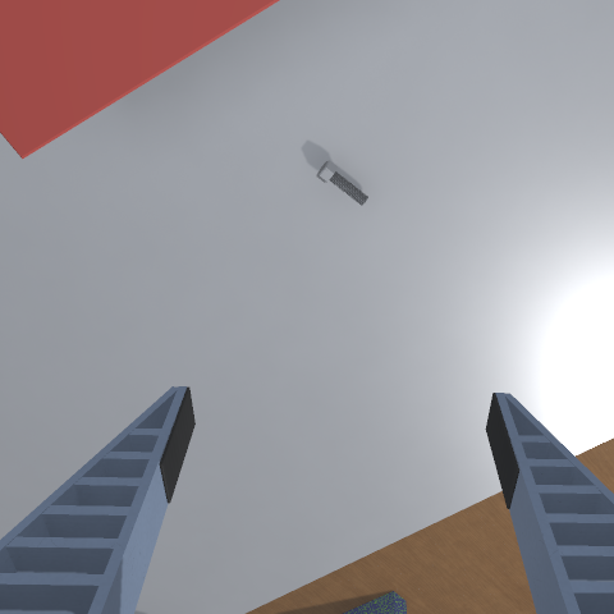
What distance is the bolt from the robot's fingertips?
17.2 cm.
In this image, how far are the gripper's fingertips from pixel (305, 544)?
34.9 cm.
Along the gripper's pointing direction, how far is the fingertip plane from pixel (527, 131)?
17.9 cm.
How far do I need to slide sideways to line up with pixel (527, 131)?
Right by 8.8 cm.
